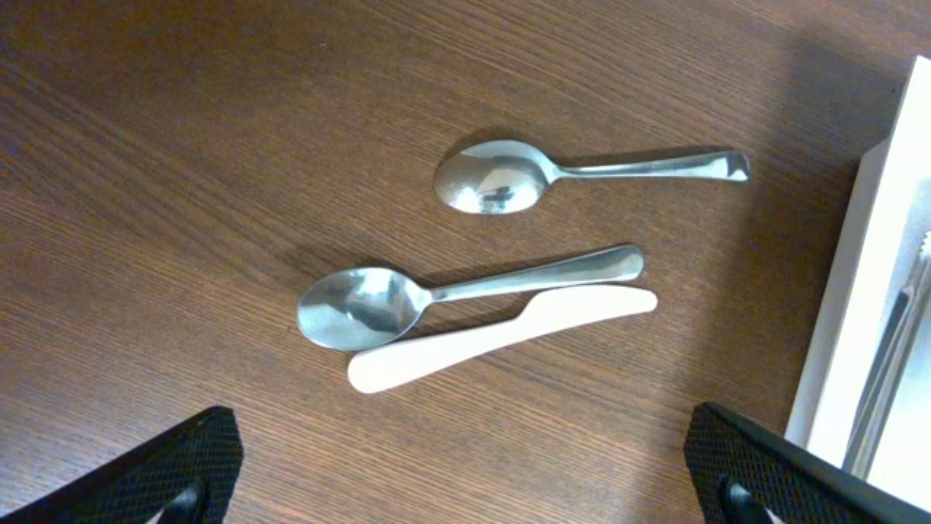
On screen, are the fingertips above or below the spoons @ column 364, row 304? Below
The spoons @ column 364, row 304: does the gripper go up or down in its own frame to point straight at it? Down
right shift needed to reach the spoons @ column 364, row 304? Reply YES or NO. NO
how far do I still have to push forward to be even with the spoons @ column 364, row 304 Roughly 0.14m
